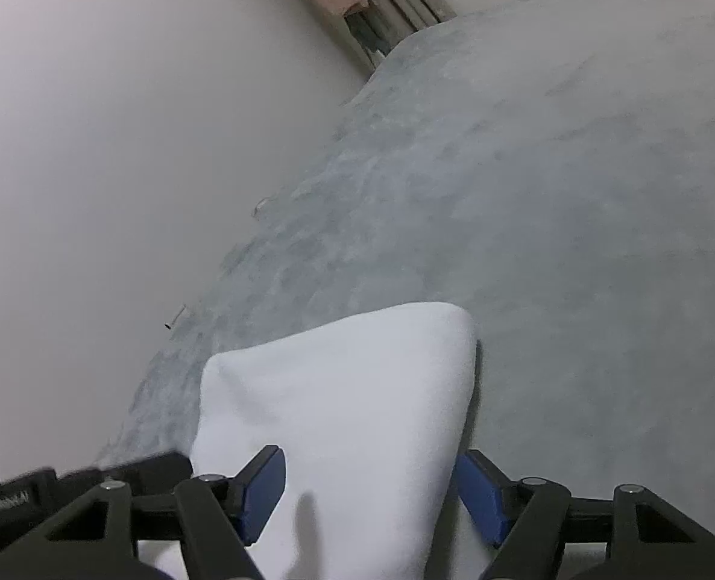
how far away is the point at <709, 271> from the camera in this shot

Roughly 15.8 centimetres

Distance between the point at <387, 165> and the point at <169, 111> please

Roughly 118.6 centimetres

From the camera, how far is the point at <709, 422>?

Roughly 11.8 centimetres

how far the point at <113, 262> from the point at <110, 17>

Roughly 97.4 centimetres

